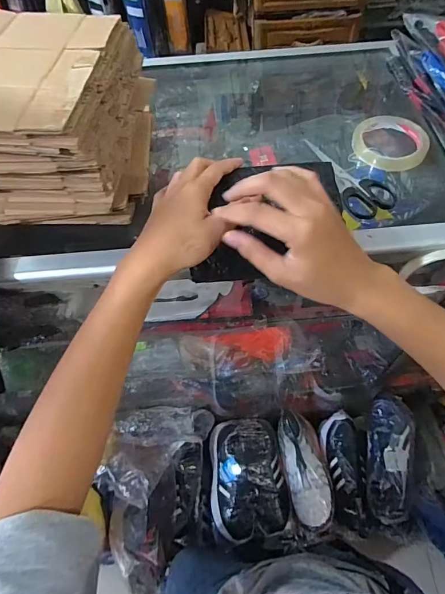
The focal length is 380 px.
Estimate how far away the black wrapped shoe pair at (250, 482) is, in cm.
98.3
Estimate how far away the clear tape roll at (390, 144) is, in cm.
52.0
